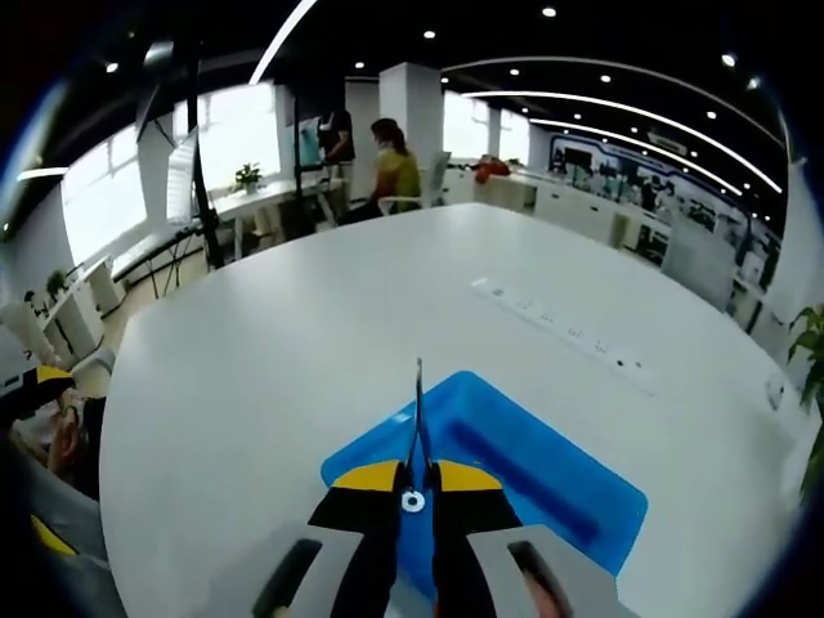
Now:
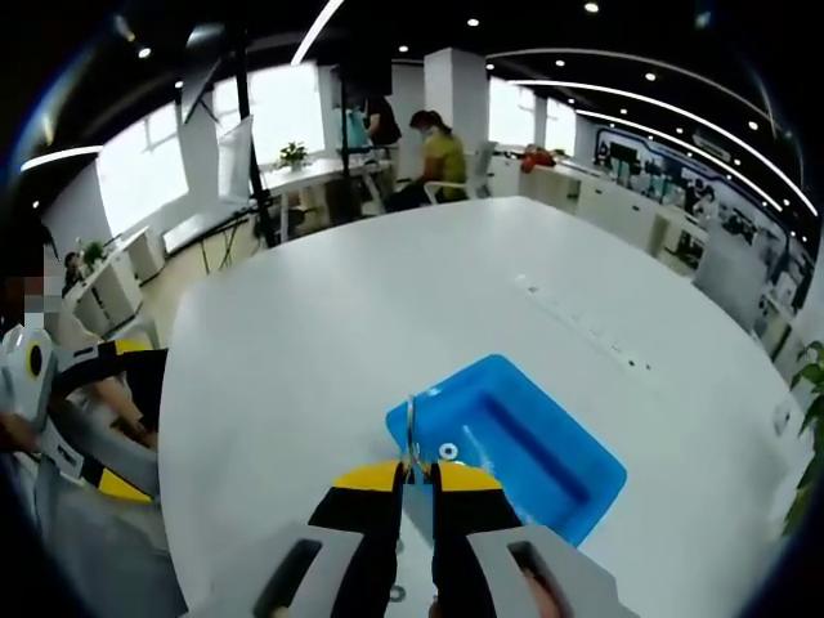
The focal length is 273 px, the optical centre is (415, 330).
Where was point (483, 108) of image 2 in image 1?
[437, 122]
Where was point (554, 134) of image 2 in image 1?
[508, 145]
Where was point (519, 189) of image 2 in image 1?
[475, 200]
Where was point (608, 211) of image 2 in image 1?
[566, 215]
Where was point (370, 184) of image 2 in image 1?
[323, 203]
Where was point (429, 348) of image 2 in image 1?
[383, 370]
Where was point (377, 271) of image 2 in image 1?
[324, 286]
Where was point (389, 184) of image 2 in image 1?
[343, 204]
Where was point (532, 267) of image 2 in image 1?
[496, 270]
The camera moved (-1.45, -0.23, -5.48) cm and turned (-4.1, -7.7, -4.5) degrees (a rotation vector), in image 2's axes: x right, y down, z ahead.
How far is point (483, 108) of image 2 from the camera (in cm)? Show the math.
Same point in image 1: (437, 122)
Lens distortion: too large to triangulate
Depth by eye: about 345.8 cm
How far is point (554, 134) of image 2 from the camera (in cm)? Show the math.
Same point in image 1: (508, 145)
Lens distortion: too large to triangulate
Depth by eye: about 429.2 cm
